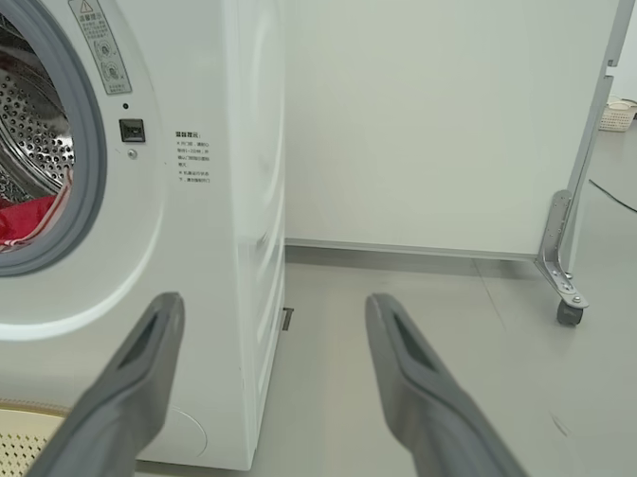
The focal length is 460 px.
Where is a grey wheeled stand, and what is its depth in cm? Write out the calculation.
Location: (561, 214)
Edges: (550, 203), (567, 324)
Span in pixels = √((567 − 550)² + (324 − 203)²) = 122 px
True span ≈ 25.9 cm
Distance from the camera = focal length × true span ÷ span in pixels = 460 × 25.9 ÷ 122 = 97.7 cm
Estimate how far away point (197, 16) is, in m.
0.349
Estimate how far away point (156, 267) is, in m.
0.462
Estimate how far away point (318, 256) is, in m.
1.198
